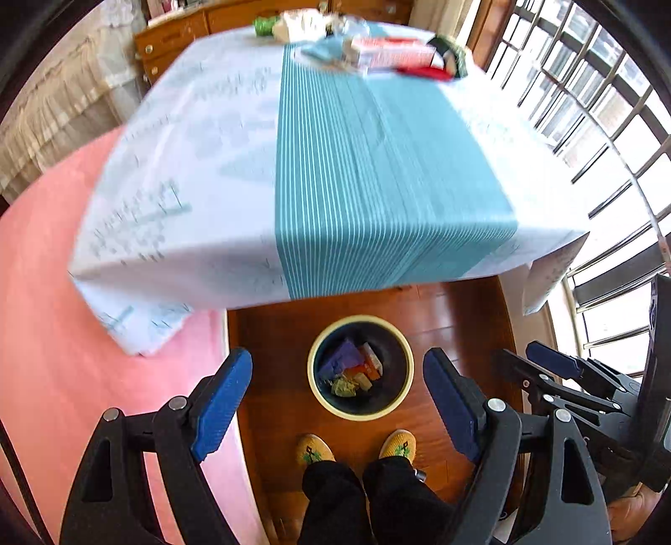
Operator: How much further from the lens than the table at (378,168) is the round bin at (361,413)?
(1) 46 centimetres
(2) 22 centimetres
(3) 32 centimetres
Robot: (3)
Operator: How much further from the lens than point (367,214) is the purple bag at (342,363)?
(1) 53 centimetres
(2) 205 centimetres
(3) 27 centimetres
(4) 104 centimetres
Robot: (1)
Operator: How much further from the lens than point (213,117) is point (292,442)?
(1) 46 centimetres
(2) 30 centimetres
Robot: (1)
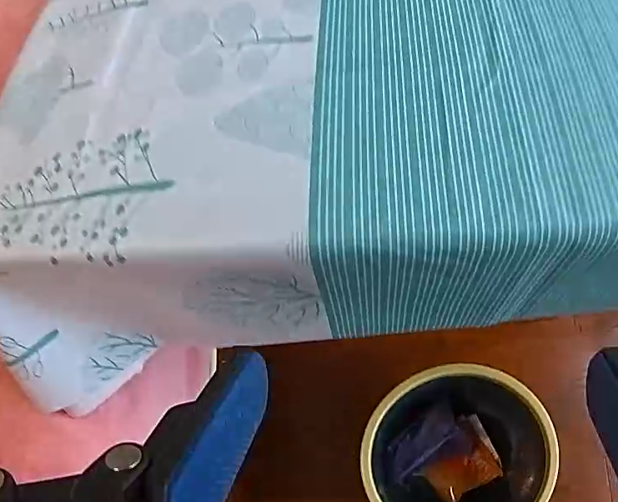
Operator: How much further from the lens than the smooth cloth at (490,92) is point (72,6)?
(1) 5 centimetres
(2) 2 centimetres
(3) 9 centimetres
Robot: (3)
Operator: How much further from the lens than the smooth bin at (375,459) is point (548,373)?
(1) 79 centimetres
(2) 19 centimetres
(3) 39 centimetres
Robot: (2)
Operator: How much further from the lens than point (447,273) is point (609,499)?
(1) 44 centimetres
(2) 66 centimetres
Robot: (1)
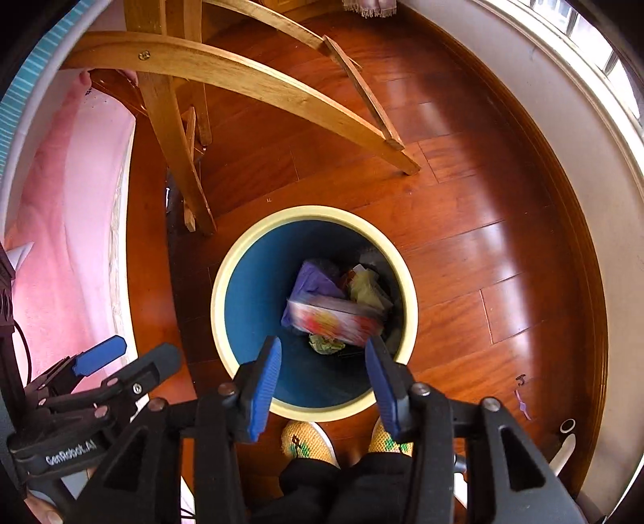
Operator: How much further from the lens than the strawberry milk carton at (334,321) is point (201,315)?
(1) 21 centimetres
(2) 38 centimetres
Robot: (1)
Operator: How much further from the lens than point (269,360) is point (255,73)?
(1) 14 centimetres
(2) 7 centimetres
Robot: (2)
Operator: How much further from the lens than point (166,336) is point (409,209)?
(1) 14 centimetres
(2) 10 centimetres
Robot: (2)
